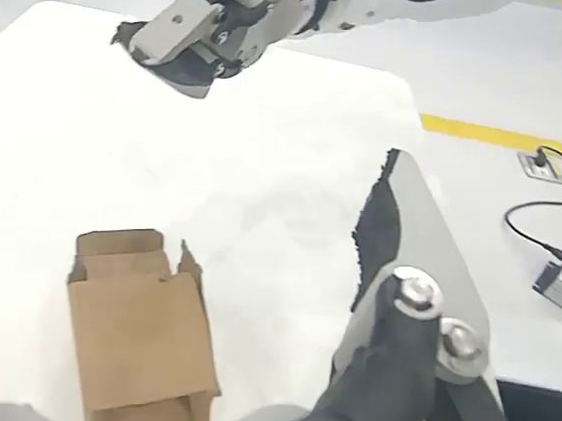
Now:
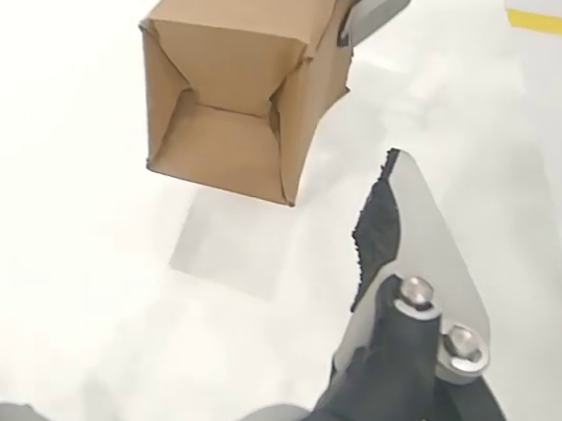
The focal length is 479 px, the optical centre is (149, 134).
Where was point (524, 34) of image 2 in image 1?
[439, 137]
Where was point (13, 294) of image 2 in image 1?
out of view
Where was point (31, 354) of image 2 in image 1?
out of view
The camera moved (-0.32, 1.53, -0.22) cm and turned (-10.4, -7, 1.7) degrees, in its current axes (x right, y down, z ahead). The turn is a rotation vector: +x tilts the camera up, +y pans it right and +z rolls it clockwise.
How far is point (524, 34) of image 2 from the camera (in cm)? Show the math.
Same point in image 1: (439, 137)
Lens distortion: too large to triangulate
Estimated depth: about 142.7 cm
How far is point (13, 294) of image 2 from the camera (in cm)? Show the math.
Same point in image 1: out of view, so can't triangulate
Estimated depth: about 34.5 cm
